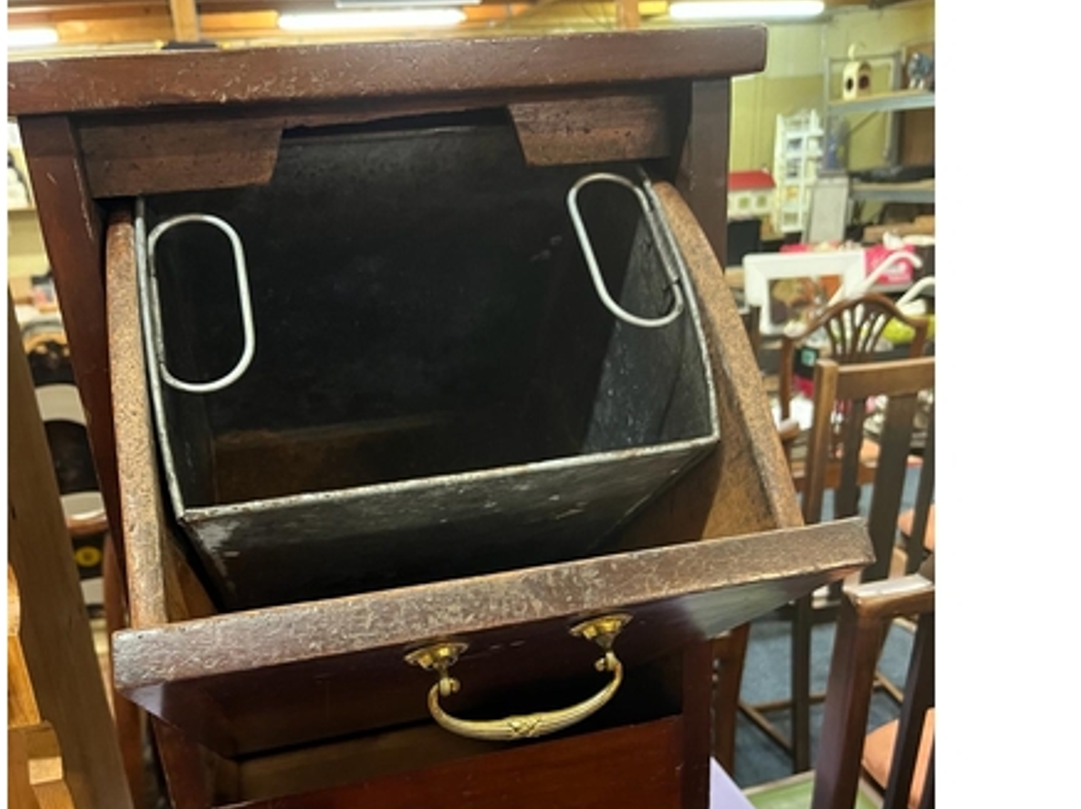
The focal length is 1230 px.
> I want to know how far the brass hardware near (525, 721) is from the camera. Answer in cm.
About 59.4 centimeters.
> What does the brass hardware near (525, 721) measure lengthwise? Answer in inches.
About 3.5 inches.
